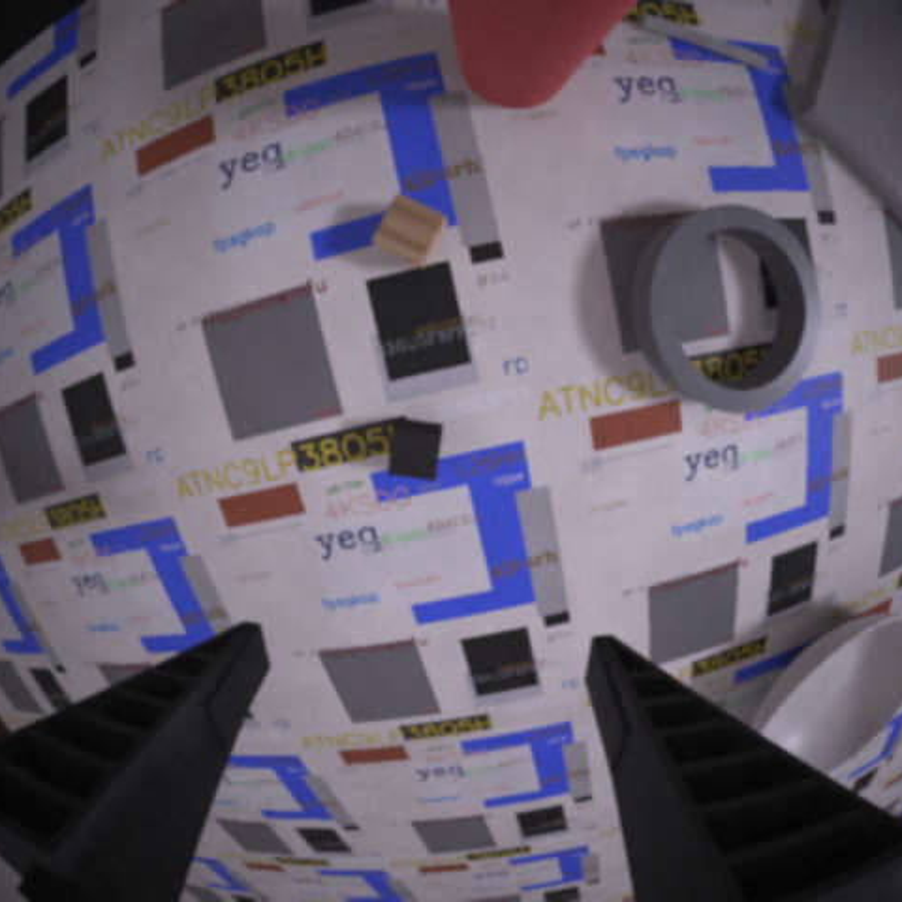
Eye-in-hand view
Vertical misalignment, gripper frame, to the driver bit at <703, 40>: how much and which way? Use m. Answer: Up by 0.228 m
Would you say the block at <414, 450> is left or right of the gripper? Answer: Left
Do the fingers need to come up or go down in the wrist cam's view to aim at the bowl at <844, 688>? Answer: Down
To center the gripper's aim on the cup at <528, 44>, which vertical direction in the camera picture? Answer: Up
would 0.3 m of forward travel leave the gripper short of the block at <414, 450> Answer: No
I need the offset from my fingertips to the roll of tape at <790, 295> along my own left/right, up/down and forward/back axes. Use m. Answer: Right by 0.171 m / up by 0.093 m / forward by 0.131 m
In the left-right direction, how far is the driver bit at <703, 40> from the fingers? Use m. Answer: Right by 0.128 m
